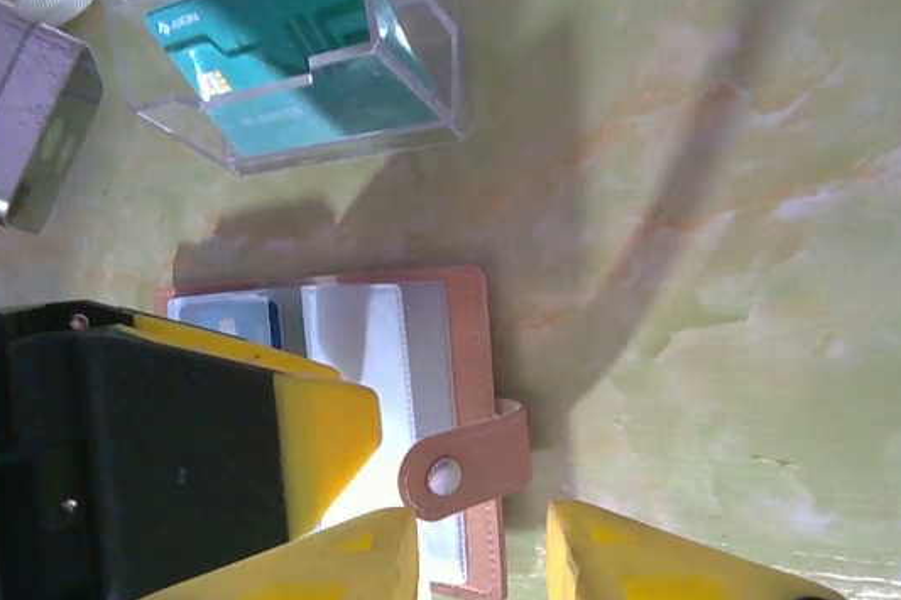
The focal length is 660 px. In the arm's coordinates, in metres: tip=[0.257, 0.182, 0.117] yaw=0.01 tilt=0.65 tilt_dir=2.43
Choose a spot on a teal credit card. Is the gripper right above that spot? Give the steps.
Teal credit card: at (249, 32)
Going straight down, the gripper lands at: (666, 399)
Gap right in the image ≈ -0.112 m
Gap up in the image ≈ 0.110 m
Image right, in the arm's axes = (cos(yaw), sin(yaw)) = (cos(0.01), sin(0.01)) = (1.000, 0.010)
Image up, in the arm's axes = (-sin(yaw), cos(yaw)) = (-0.010, 1.000)
Move = gap right * image right + gap up * image up = -0.112 * (1.000, 0.010) + 0.110 * (-0.010, 1.000) = (-0.113, 0.109) m
New position = tip + move = (0.257, 0.182) + (-0.113, 0.109) = (0.144, 0.291) m
Distance to move = sqrt((-0.113)^2 + 0.109^2) = 0.157 m
Lined up (within 0.02 m)? 0.157 >= 0.02, so no
